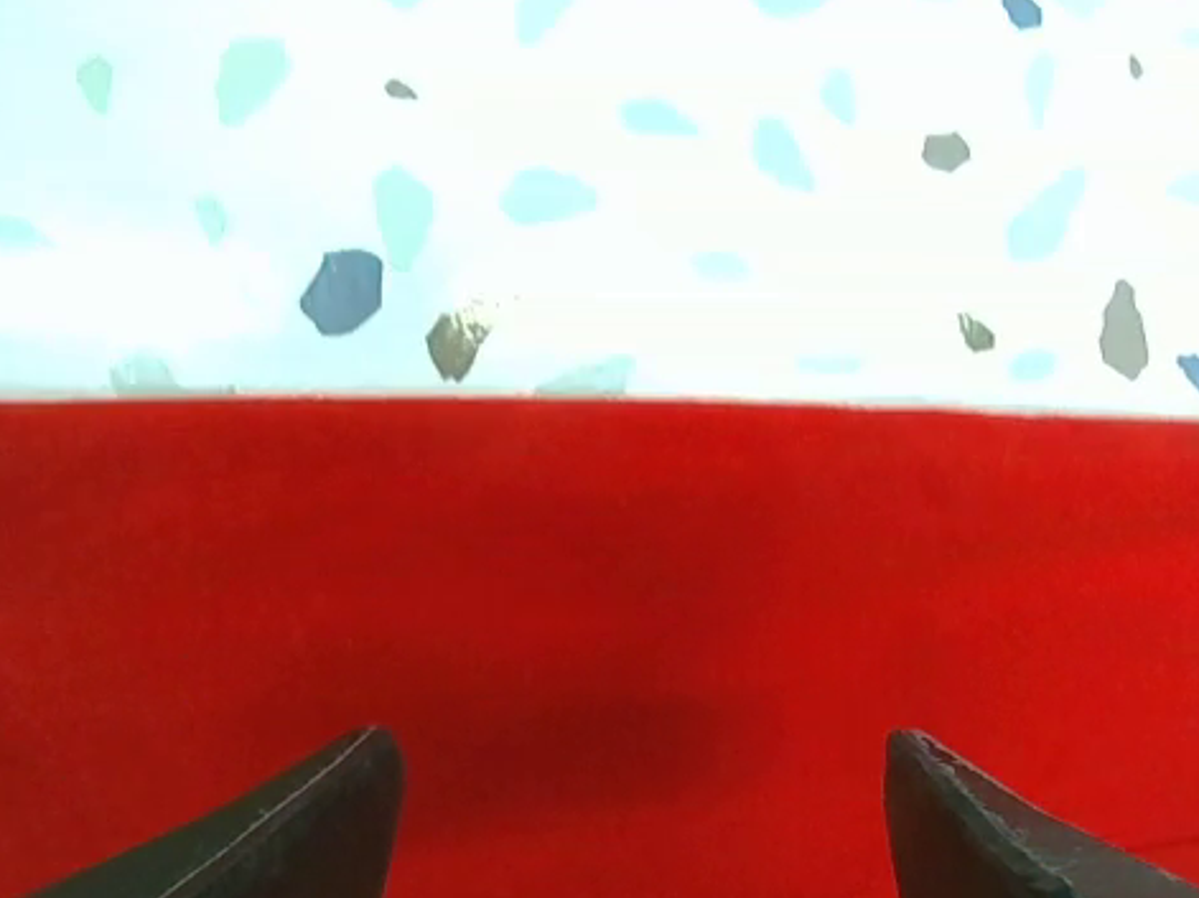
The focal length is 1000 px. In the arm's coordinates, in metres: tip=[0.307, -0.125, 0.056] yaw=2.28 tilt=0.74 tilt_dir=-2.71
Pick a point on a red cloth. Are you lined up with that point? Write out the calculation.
Red cloth: at (640, 629)
Spot straight below the gripper: (597, 688)
Gap right in the image ≈ 0.008 m
Gap up in the image ≈ 0.011 m
Image right, in the arm's axes = (cos(yaw), sin(yaw)) = (cos(2.28), sin(2.28)) = (-0.651, 0.759)
Image up, in the arm's axes = (-sin(yaw), cos(yaw)) = (-0.759, -0.651)
Move = gap right × image right + gap up × image up = 0.008 × (-0.651, 0.759) + 0.011 × (-0.759, -0.651) = (-0.014, -0.001) m
New position = tip + move = (0.307, -0.125) + (-0.014, -0.001) = (0.293, -0.126) m
Distance to move = √((-0.014)² + (-0.001)²) = 0.014 m
Lined up (within 0.02 m)? 0.014 < 0.02, so yes
